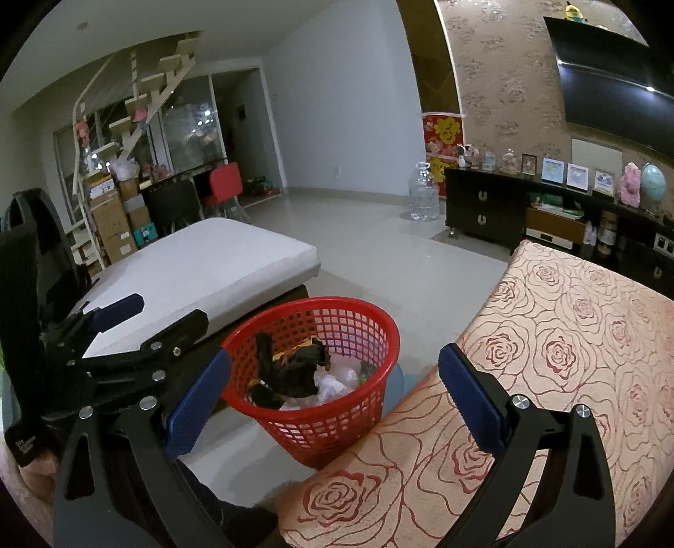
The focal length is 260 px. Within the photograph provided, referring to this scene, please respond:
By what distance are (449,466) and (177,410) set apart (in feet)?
0.79

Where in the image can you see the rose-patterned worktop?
(568, 358)

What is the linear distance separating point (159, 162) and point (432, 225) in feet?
10.49

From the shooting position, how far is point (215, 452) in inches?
22.15

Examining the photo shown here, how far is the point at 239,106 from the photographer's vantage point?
3.63 metres

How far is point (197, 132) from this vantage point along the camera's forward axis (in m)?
2.73

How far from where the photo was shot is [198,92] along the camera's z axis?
98.48 inches

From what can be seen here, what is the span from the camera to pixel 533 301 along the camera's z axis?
0.35 m

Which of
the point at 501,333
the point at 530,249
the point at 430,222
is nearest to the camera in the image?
the point at 501,333

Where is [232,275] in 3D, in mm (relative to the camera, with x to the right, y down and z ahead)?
(-229, -5, 554)

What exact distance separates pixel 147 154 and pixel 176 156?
41.7 cm

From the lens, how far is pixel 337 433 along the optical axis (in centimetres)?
22.7

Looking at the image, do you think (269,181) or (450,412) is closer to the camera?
(450,412)

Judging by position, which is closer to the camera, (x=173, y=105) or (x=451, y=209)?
(x=451, y=209)

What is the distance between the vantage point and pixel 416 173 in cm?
173.9

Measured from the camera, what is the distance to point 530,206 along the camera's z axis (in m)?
1.05

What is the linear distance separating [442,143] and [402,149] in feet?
1.38

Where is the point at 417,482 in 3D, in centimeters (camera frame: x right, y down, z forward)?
(7.6, 18.9, 17.6)
